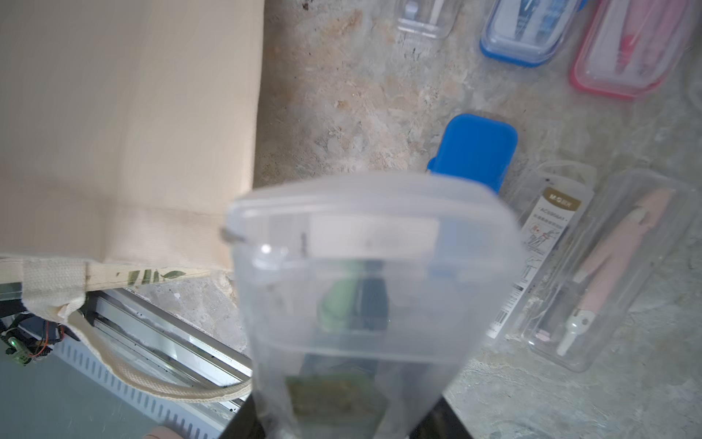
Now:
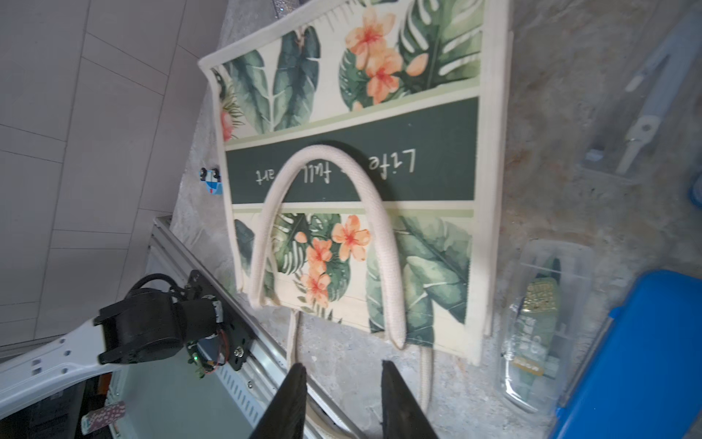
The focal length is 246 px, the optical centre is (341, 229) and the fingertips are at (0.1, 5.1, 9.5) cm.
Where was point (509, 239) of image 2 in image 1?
[351, 114]
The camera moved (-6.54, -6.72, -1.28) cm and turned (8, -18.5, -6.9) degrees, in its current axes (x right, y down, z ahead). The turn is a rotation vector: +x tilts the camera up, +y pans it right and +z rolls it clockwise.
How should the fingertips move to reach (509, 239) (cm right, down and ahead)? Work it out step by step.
Same point in image 1: (351, 114)
Lens distortion: small, but non-square pixels can throw off triangulation
Depth by eye ≈ 22.5 cm
Right of the camera = (x − centre x) × depth / focal length = (509 − 341) × 22.5 / 246 = 15.4 cm
Down from the camera = (y − centre y) × depth / focal length = (239 − 229) × 22.5 / 246 = 0.9 cm
Offset = (right, down, depth) − fingertips = (15.4, 0.9, 22.5) − (0.1, 5.1, 9.5) = (15.3, -4.2, 13.0) cm
Between the fingers? no
